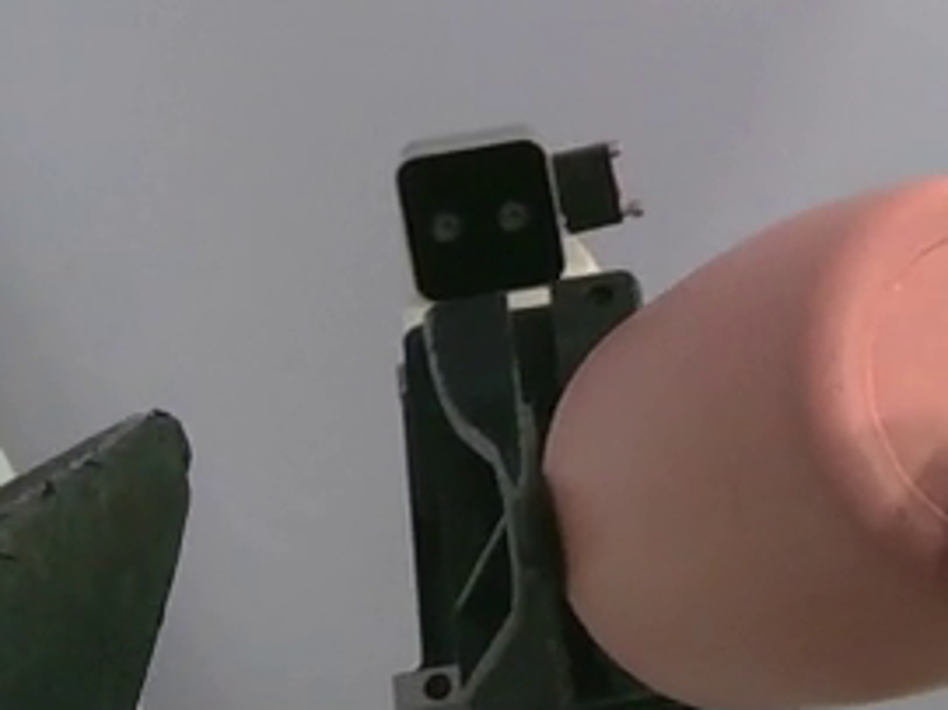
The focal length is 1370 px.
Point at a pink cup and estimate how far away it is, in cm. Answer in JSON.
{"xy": [771, 449], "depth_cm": 16.0}
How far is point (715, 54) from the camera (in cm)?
83.0
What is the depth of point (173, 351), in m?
0.86
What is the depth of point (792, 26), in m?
0.82
